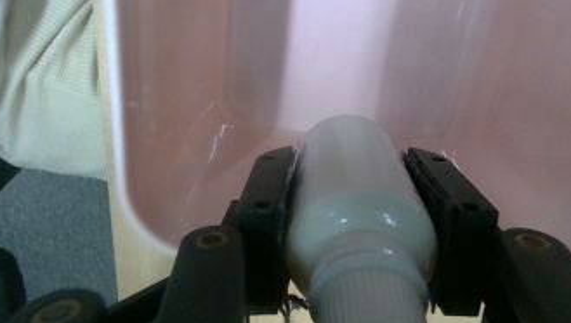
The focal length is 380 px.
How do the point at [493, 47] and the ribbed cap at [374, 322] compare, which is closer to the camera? The ribbed cap at [374, 322], by the look of it.
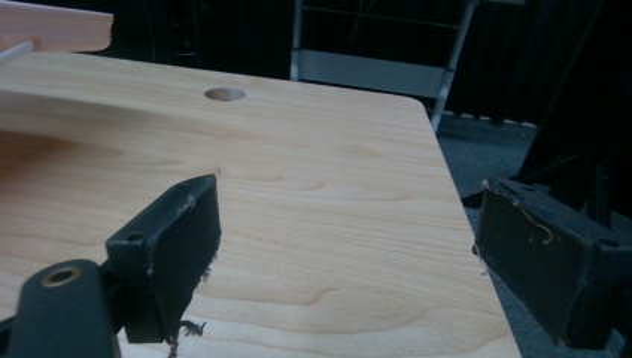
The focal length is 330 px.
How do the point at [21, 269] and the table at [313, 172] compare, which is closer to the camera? The point at [21, 269], by the look of it.
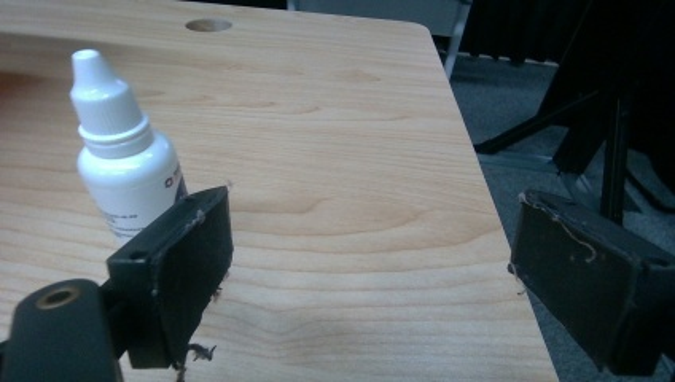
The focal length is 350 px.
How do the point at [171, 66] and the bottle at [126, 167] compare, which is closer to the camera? The bottle at [126, 167], by the look of it.
